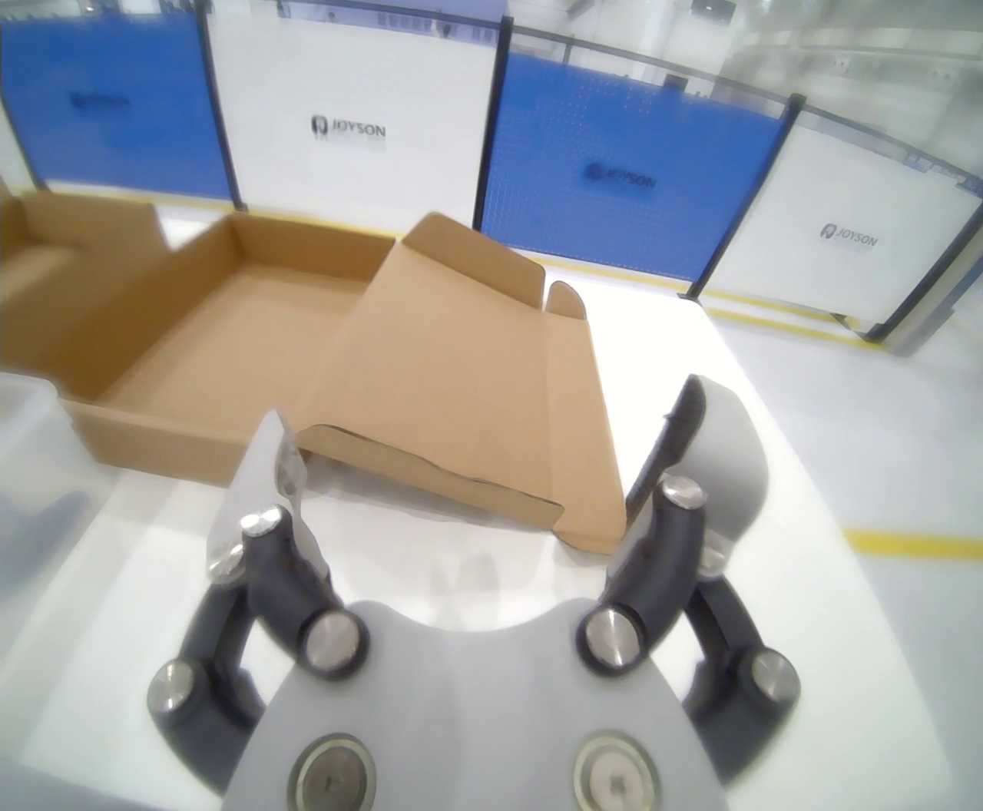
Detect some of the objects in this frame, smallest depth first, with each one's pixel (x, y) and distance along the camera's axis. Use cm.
1. open brown cardboard box: [433, 360]; 34.3 cm
2. white barrier panel: [375, 128]; 191.2 cm
3. blue barrier panel: [589, 165]; 197.8 cm
4. white barrier panel: [838, 224]; 212.8 cm

